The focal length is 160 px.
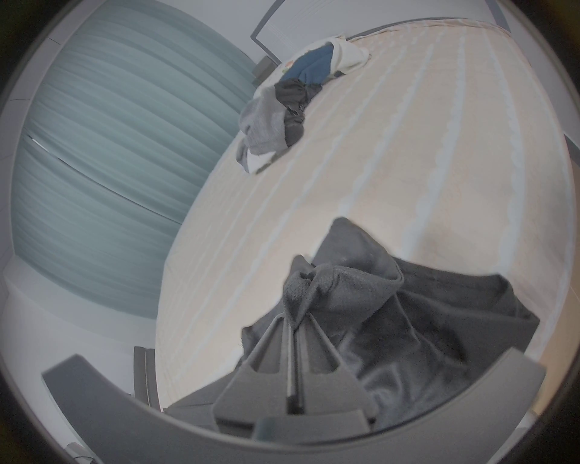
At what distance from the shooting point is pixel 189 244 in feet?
2.051

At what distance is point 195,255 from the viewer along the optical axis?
484 mm

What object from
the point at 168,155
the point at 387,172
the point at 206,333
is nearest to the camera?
the point at 387,172

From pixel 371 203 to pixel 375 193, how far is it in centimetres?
1.3

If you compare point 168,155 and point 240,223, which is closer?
point 240,223

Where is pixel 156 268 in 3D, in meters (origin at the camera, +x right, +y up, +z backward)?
(-1.517, -0.411, -1.419)

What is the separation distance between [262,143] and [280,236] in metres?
0.202

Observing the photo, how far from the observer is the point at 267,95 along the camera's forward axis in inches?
11.33

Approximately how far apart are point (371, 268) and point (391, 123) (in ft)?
0.632

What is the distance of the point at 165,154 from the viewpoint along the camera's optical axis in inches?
41.07

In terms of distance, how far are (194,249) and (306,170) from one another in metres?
0.507

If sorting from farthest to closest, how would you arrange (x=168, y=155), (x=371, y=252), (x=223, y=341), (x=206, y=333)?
(x=168, y=155) > (x=206, y=333) > (x=223, y=341) > (x=371, y=252)

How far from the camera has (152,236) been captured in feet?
4.171

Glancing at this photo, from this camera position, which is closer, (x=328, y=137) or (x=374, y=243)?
(x=374, y=243)

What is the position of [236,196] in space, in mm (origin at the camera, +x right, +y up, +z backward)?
(-146, 97, -409)

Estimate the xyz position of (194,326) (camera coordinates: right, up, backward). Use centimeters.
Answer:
(-23.0, -22.7, -30.9)

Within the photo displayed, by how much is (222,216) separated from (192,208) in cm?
77.4

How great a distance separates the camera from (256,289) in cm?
21.1

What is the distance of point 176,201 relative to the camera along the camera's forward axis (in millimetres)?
1270

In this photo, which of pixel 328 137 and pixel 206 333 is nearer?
pixel 328 137

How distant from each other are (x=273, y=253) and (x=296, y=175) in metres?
0.135

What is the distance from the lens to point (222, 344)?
0.216 meters

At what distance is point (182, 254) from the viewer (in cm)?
68.0
